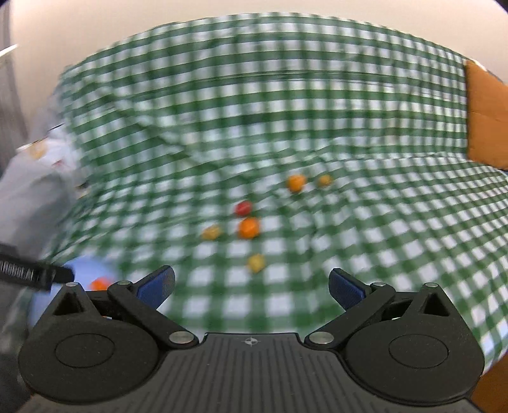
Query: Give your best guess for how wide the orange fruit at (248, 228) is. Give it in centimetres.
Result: Maybe 4 centimetres.
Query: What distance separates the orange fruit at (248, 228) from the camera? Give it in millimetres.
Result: The camera is 415 millimetres from the orange fruit at (248, 228).
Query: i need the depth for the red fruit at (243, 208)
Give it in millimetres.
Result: Approximately 464 millimetres.
